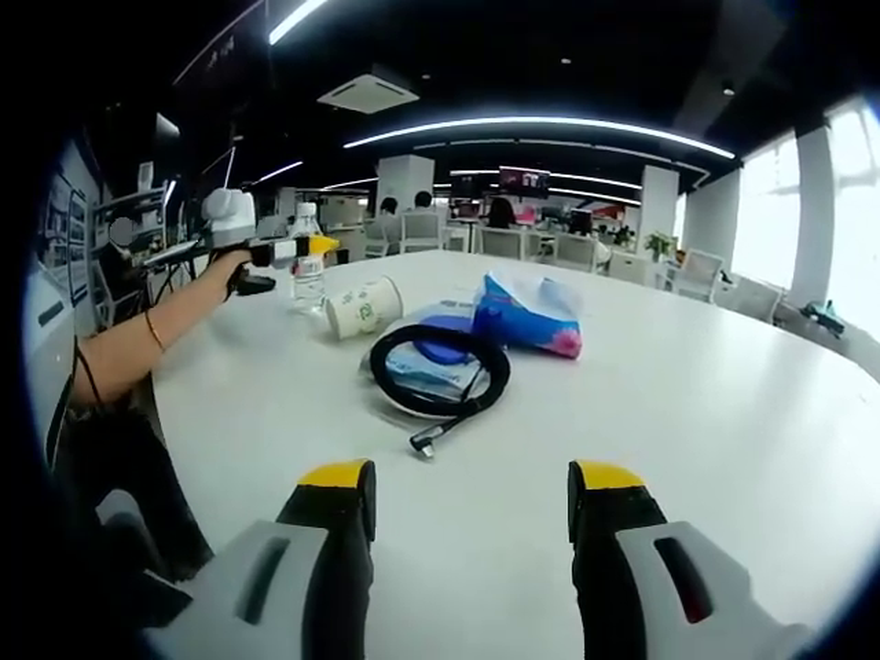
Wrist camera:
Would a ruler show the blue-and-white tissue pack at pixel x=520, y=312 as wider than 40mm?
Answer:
yes
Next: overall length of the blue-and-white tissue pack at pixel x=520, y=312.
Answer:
approx. 126mm
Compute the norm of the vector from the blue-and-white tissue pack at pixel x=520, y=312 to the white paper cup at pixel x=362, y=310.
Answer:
approx. 196mm
